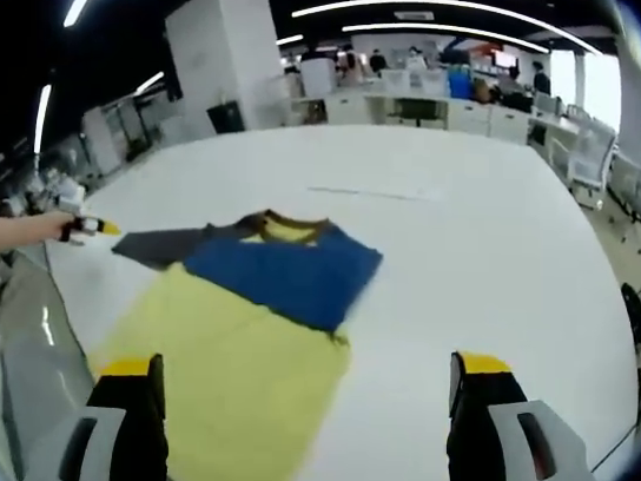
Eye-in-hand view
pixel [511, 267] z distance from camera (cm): 30.3
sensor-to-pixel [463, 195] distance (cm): 47.3
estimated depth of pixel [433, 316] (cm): 27.2
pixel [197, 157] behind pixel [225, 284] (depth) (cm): 70.6
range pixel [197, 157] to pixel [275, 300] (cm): 103.1
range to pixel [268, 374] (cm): 24.2
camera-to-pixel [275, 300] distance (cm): 32.1
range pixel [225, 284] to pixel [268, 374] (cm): 16.2
